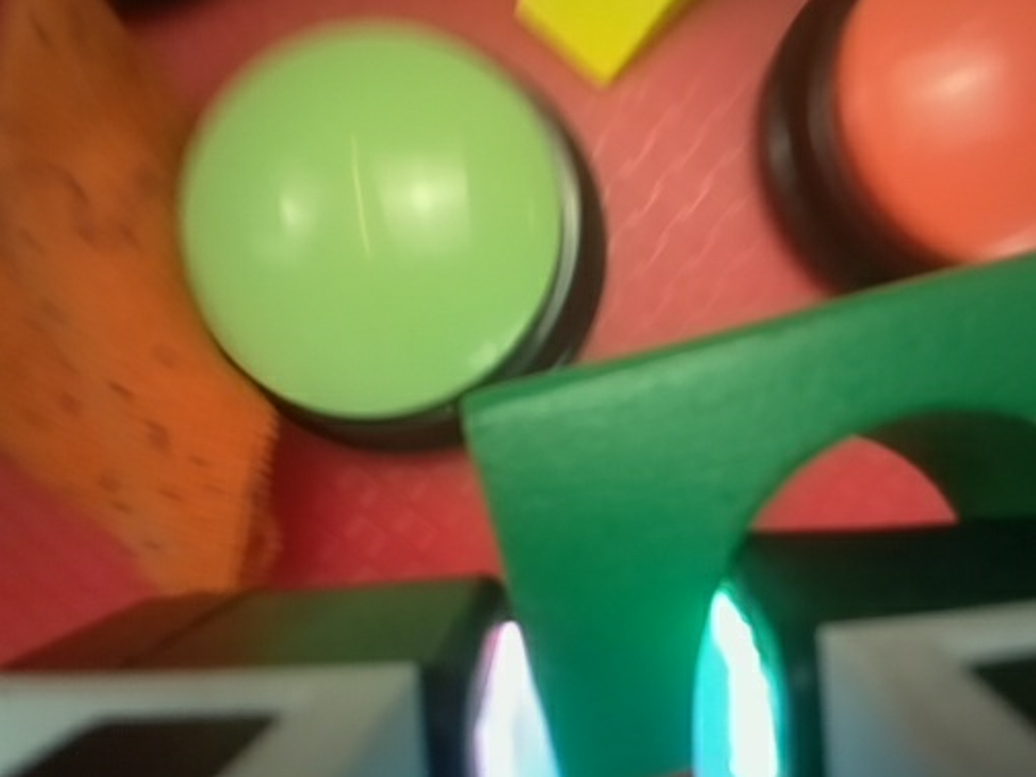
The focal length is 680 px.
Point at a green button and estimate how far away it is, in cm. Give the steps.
Position in the image: (371, 214)
Edges: (224, 348), (522, 93)
Span in the image = √((522 − 224)² + (348 − 93)²) = 392 px
Real span ≈ 7.0 cm
Depth = focal length × real span / span in the image = 680 × 7.0 / 392 = 12.1 cm
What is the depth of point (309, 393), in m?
0.118
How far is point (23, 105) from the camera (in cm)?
10.6
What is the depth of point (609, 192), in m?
0.153
